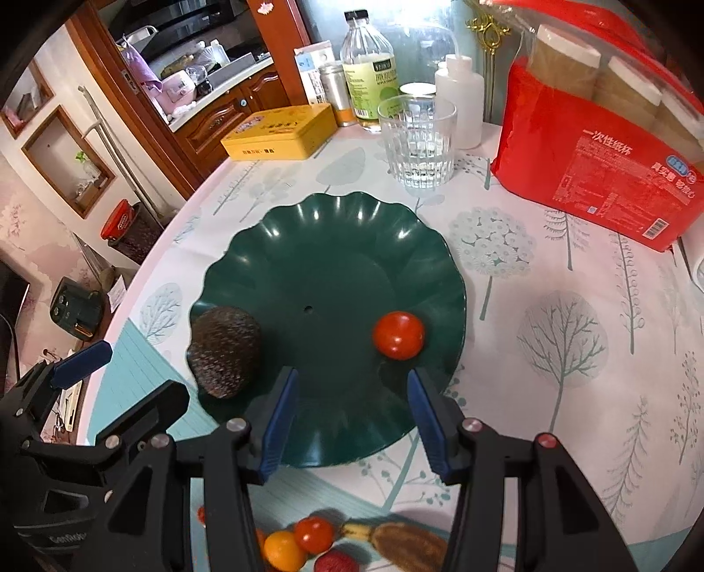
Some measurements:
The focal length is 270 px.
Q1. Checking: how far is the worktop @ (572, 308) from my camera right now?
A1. Approx. 17.8 centimeters

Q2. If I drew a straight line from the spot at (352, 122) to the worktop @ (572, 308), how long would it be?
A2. Approx. 40.1 centimeters

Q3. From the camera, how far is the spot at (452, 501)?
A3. Approx. 14.2 centimeters

